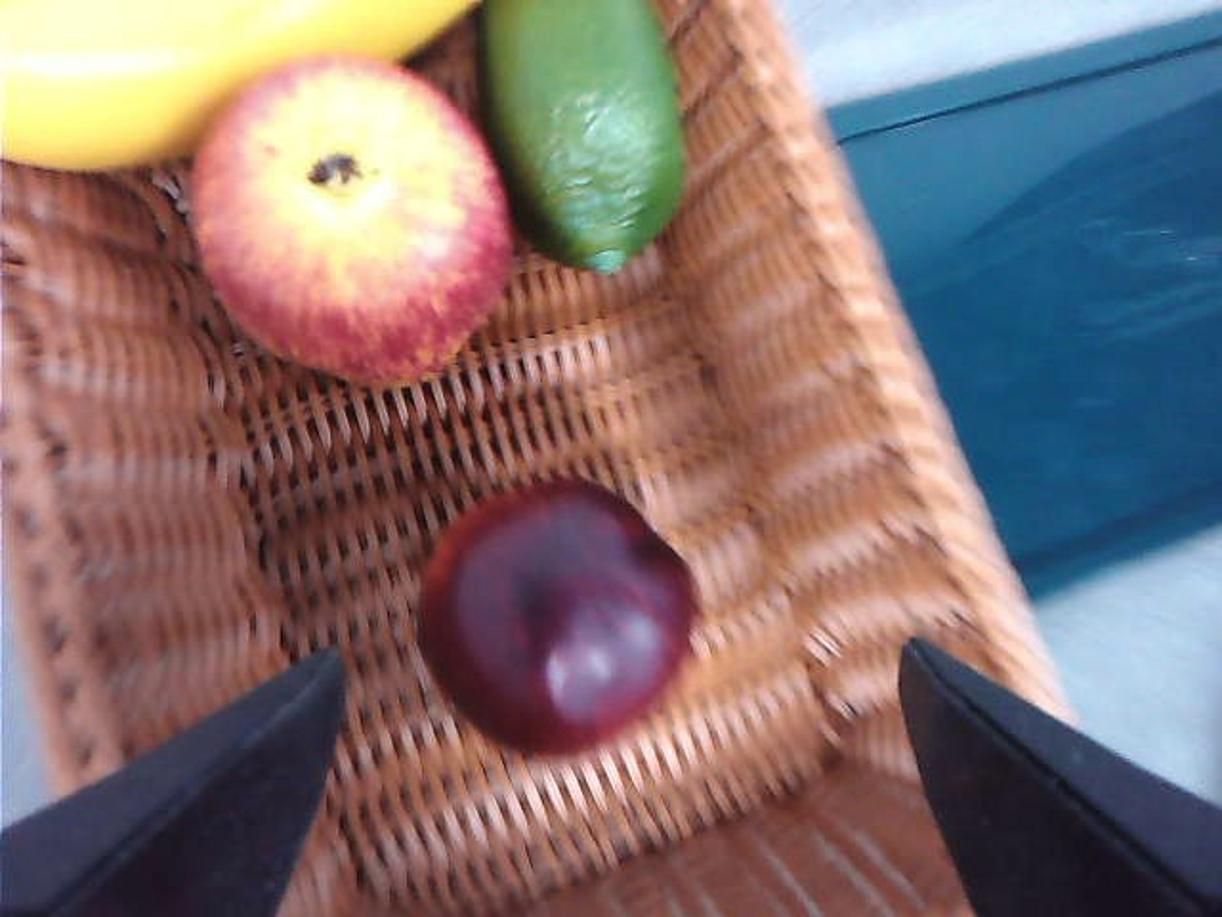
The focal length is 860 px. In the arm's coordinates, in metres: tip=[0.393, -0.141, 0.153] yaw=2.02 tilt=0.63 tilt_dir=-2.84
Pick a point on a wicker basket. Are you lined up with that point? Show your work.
Wicker basket: at (226, 511)
Spot straight below the gripper: (603, 674)
Gap right in the image ≈ -0.092 m
Gap up in the image ≈ 0.042 m
Image right, in the arm's axes = (cos(yaw), sin(yaw)) = (cos(2.02), sin(2.02)) = (-0.434, 0.901)
Image up, in the arm's axes = (-sin(yaw), cos(yaw)) = (-0.901, -0.434)
Move = gap right × image right + gap up × image up = -0.092 × (-0.434, 0.901) + 0.042 × (-0.901, -0.434) = (0.002, -0.101) m
Target = tip + move = (0.393, -0.141) + (0.002, -0.101) = (0.395, -0.242) m
Length of the move = √(0.002² + (-0.101)²) = 0.101 m
Lined up (within 0.02 m)? 0.101 ≥ 0.02, so no
